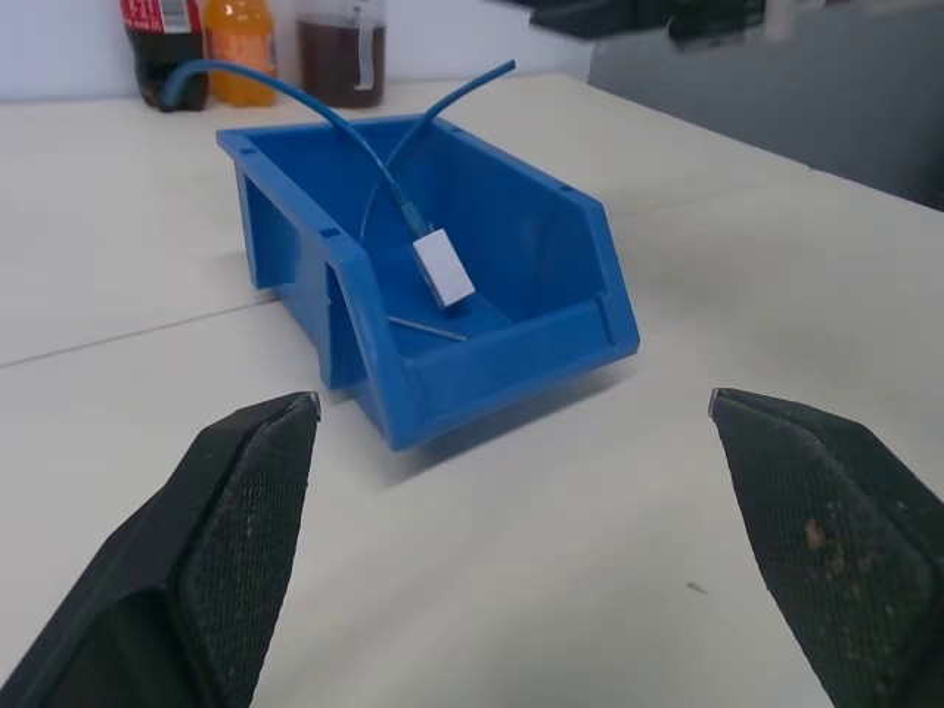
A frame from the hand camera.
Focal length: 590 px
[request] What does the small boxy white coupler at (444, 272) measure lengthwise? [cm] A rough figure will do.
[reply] Around 3 cm, longest side.
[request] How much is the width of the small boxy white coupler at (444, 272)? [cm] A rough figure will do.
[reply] Around 2 cm, I'd say.
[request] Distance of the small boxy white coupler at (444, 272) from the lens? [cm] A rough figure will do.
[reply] About 28 cm from the camera.
